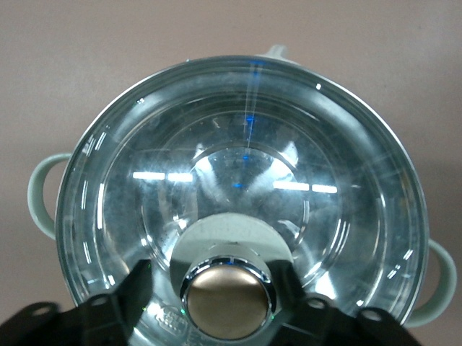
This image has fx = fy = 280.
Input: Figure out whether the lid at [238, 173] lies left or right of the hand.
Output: Pretty sure it's right.
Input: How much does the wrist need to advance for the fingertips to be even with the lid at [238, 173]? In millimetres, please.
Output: Approx. 30 mm.
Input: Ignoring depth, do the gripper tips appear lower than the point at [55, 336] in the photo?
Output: No.
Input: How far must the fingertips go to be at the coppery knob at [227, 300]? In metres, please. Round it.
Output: It measures 0.04 m.
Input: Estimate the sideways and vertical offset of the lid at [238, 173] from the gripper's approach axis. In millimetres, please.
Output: Shift 14 mm right and 62 mm up.
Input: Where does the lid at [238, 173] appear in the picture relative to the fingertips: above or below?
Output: The lid at [238, 173] appears above the fingertips in the picture.
